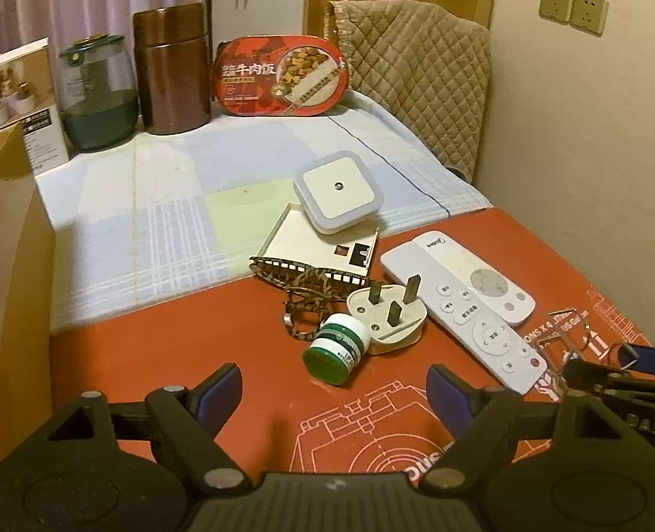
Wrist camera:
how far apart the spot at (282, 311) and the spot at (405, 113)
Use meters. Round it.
0.60 m.
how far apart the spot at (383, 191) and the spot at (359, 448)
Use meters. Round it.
0.27 m.
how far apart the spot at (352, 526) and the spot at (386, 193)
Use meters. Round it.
0.37 m.
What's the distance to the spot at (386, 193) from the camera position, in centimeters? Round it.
39 cm.
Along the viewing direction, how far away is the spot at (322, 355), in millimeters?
211 mm.
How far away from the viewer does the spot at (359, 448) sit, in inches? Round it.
8 in.
